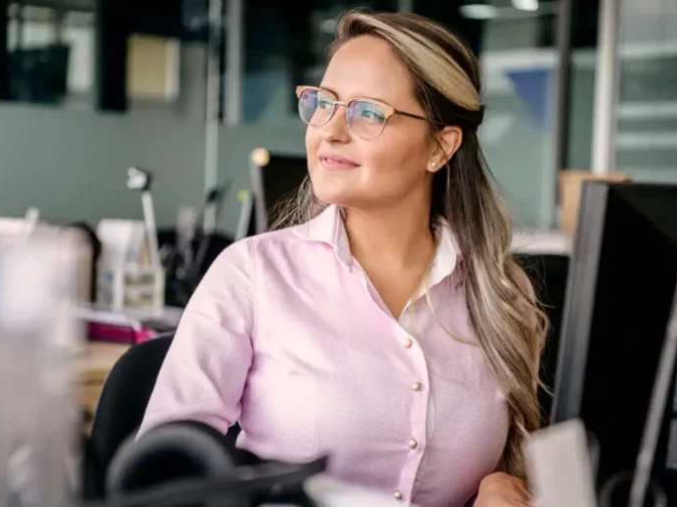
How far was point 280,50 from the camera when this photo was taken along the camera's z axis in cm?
585

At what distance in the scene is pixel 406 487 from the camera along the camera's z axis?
136cm

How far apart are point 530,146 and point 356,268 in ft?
14.8

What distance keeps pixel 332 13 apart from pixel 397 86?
4.69 metres

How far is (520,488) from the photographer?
51.5 inches

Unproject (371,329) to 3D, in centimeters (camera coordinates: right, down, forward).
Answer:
(5, 11, 139)

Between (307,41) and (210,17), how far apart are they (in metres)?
0.71

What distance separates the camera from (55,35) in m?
4.51

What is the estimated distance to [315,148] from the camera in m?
1.47

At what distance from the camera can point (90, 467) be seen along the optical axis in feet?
1.97

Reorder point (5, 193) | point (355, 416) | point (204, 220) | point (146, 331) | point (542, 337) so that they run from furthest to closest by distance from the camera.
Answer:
1. point (204, 220)
2. point (5, 193)
3. point (146, 331)
4. point (542, 337)
5. point (355, 416)

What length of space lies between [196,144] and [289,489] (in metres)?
4.86

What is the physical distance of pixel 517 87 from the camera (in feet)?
18.8

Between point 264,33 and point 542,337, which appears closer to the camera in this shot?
point 542,337

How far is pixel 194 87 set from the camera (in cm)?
543

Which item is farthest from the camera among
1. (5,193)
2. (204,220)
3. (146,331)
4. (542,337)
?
(204,220)

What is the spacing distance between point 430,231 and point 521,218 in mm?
4188

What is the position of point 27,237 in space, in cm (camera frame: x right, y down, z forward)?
(-20, -1, 59)

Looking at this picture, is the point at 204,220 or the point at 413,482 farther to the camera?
the point at 204,220

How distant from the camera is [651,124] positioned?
17.9 ft

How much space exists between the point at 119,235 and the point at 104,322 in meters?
0.48

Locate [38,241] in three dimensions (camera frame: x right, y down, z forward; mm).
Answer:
(-179, -7, 556)

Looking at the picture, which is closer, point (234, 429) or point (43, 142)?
point (234, 429)
